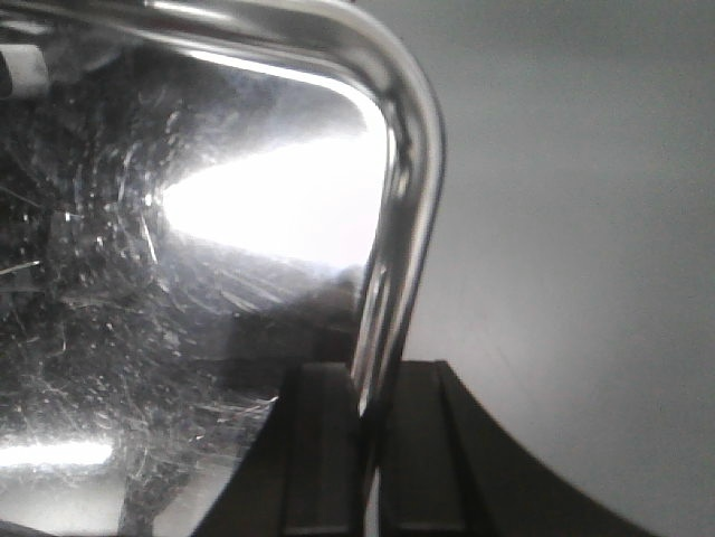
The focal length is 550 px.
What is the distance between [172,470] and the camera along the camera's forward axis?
0.15m

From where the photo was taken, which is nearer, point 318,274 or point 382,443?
point 382,443

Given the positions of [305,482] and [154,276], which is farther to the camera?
[154,276]

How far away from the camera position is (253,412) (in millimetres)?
150

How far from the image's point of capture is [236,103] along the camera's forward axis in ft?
0.47

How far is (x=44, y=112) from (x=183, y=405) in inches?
3.33

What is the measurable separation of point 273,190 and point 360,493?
8.3cm

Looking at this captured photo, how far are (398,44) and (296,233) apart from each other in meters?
0.19

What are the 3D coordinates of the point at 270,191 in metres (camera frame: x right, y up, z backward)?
(-0.022, 0.015, -0.145)

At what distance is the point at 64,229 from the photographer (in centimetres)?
14.8

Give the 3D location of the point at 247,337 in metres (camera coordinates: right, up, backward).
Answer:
(-0.029, -0.023, -0.148)

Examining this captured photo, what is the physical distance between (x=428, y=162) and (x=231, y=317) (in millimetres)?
105

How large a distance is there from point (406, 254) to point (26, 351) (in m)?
0.11

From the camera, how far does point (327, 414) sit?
9.7 centimetres

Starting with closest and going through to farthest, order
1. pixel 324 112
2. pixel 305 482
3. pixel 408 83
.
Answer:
pixel 305 482, pixel 324 112, pixel 408 83

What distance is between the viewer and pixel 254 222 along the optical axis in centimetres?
14.5

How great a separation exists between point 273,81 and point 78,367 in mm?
92

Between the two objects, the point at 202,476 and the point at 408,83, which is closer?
the point at 202,476

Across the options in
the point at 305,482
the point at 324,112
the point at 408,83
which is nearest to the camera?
the point at 305,482

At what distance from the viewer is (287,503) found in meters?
0.08

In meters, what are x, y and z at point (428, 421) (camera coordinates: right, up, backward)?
(0.012, -0.029, -0.095)

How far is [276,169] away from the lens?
14.4 cm

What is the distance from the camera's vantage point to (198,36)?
0.14m
